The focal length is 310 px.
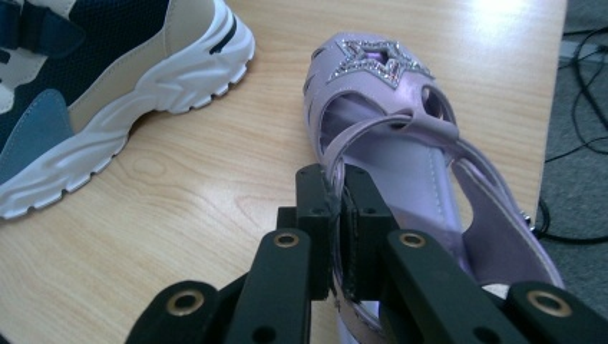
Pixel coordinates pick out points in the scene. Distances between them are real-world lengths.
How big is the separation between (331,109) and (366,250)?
74mm

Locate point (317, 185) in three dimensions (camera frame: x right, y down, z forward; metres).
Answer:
(0.004, 0.004, 0.092)

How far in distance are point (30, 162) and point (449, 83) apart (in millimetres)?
248

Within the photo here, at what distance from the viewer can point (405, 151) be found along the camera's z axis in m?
0.128

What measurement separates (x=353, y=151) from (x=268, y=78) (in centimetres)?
11.7

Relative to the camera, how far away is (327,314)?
0.393 ft

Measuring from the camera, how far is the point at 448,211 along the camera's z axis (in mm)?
121

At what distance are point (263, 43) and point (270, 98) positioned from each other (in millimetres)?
64

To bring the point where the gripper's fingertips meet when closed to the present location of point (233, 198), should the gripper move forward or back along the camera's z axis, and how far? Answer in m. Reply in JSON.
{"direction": "forward", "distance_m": 0.059}

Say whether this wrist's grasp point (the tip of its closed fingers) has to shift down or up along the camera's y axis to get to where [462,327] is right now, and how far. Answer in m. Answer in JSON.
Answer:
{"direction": "down", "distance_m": 0.017}

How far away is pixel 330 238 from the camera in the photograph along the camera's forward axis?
0.081 m

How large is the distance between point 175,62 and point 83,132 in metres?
0.068

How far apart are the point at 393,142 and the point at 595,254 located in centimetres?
87.6

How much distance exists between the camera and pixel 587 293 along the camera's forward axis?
26.45 inches

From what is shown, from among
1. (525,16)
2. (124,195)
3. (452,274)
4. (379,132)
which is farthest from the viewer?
(525,16)

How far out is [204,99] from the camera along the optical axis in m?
0.210

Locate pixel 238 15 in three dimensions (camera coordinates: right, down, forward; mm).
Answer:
(-58, -140, 278)

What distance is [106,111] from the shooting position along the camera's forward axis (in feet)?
0.605

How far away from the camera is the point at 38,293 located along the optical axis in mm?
158

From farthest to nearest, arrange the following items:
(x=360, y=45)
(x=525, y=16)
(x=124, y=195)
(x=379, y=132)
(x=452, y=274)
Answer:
(x=525, y=16) > (x=124, y=195) > (x=360, y=45) > (x=379, y=132) > (x=452, y=274)

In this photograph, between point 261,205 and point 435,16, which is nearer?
point 261,205

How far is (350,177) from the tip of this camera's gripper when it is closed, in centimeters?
1.8

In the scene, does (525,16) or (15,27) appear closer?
(15,27)

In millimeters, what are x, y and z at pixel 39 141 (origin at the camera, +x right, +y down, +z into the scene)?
(-143, -16, 167)

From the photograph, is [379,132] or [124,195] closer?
[379,132]

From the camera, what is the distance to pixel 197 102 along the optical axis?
8.25 inches

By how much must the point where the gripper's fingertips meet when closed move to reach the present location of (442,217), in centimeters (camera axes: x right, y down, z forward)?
(4.5, 1.1, 0.8)
